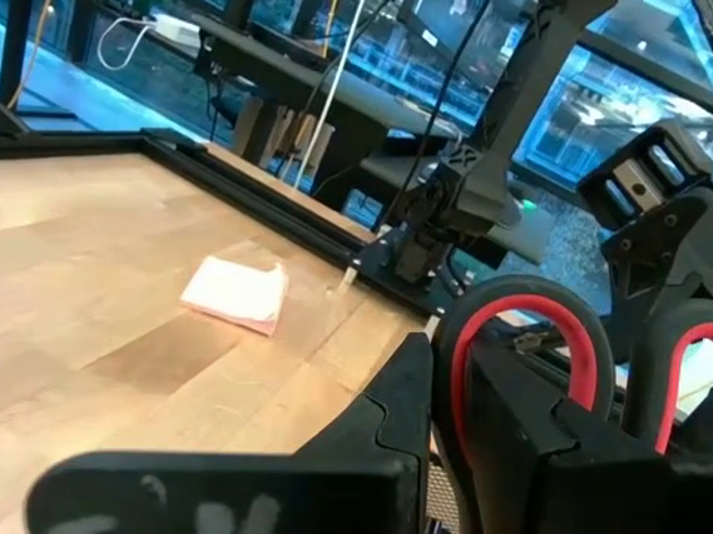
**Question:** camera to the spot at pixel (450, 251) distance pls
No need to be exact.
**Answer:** That's 576 millimeters.

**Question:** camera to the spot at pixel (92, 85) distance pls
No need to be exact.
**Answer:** That's 3272 millimeters.

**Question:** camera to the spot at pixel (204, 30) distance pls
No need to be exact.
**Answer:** That's 948 millimeters.

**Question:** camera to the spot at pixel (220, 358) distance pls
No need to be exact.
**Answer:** That's 347 millimeters.

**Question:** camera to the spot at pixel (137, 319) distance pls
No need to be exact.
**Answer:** That's 348 millimeters.

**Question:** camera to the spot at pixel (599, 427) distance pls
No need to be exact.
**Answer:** That's 61 millimeters.

